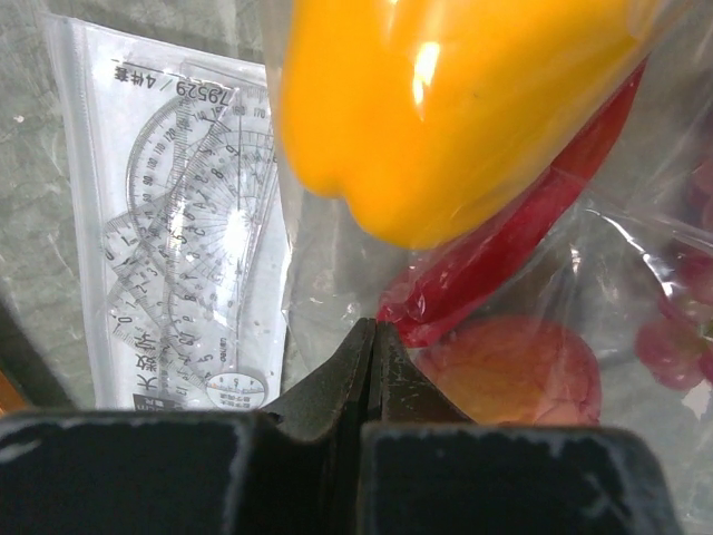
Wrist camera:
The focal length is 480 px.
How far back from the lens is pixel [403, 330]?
around 158 millimeters

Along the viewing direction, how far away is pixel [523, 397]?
around 142 millimeters

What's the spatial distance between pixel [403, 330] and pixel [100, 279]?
around 123 millimeters

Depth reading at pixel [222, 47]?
around 150 millimeters

